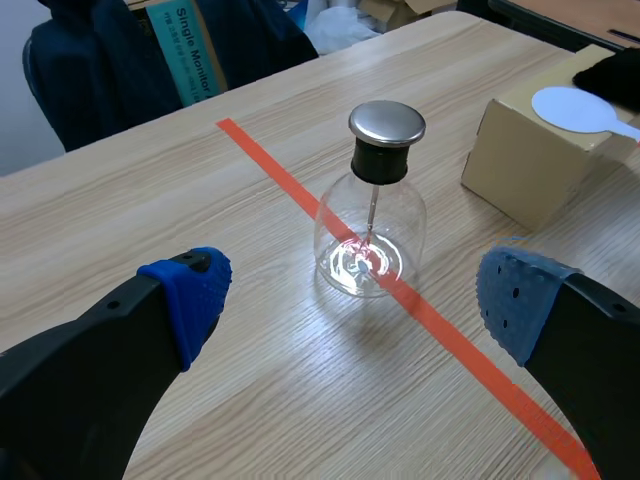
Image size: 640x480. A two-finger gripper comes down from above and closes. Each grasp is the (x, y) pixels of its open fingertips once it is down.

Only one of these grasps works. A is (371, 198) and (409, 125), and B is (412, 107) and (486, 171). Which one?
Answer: A

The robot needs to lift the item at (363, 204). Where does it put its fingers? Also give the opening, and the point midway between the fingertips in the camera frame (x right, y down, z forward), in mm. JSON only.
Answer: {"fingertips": [[329, 148], [427, 140]], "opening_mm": 71, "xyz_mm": [40, -74, 283]}

